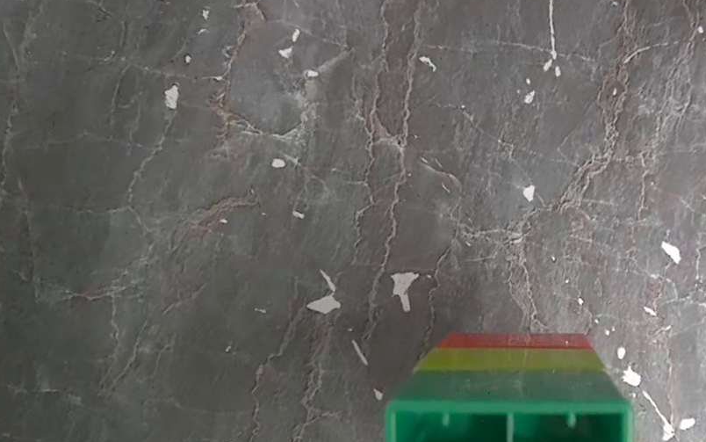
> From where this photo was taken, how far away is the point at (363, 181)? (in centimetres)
approx. 16.1 centimetres
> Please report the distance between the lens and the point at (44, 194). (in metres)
approx. 0.187 metres
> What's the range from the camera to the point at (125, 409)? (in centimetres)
approx. 18.1 centimetres
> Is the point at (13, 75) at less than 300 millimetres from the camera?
yes
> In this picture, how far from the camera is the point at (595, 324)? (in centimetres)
approx. 14.3 centimetres
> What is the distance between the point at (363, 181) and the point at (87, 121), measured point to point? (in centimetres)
approx. 7.7 centimetres
